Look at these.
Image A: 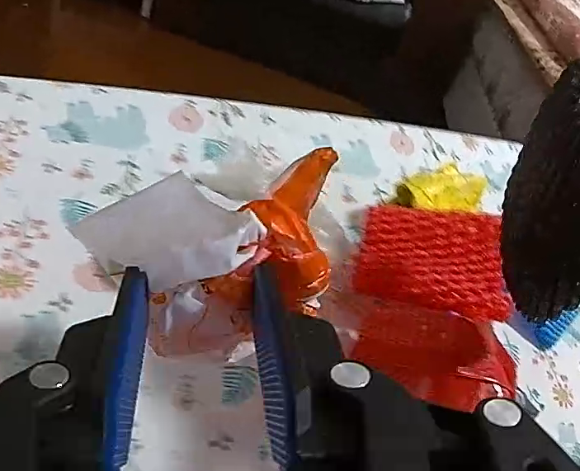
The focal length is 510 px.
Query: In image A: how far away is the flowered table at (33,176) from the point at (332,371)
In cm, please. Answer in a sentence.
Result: It's about 24.6 centimeters.
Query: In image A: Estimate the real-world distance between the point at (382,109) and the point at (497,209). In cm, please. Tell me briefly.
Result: Somewhere around 112.6 centimeters.
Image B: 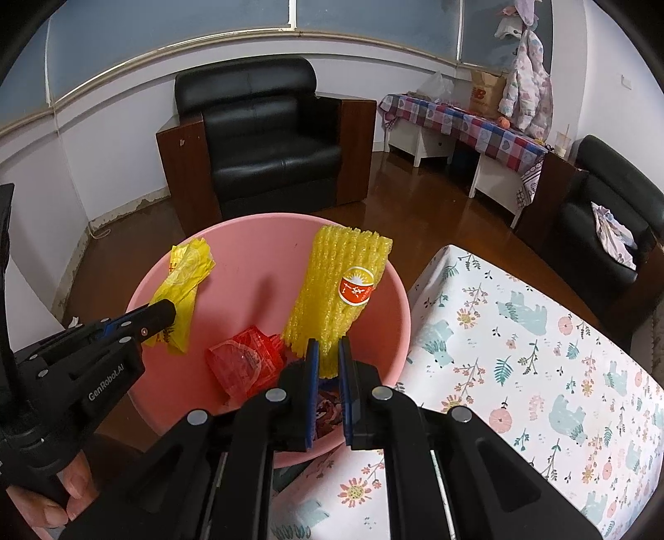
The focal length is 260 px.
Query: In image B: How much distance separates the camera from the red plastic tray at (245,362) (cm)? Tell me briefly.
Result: About 30.4 centimeters.
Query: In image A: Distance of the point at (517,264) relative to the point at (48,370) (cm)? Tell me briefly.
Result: 14.9 centimeters
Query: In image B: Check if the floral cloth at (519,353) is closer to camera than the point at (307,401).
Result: No.
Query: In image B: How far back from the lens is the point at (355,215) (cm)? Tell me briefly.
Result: Close to 121.7 centimeters.
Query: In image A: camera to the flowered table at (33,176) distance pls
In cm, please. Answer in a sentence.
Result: Its depth is about 26.8 centimeters.
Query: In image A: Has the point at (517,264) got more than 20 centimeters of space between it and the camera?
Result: No.
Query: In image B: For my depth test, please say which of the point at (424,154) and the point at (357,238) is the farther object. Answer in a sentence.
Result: It's the point at (424,154).
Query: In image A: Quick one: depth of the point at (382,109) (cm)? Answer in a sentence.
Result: It's roughly 148.2 centimeters from the lens.
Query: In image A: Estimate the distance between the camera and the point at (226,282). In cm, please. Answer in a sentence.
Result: That's 11.9 centimeters.
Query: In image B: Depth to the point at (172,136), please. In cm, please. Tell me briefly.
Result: Roughly 65.3 centimeters from the viewpoint.
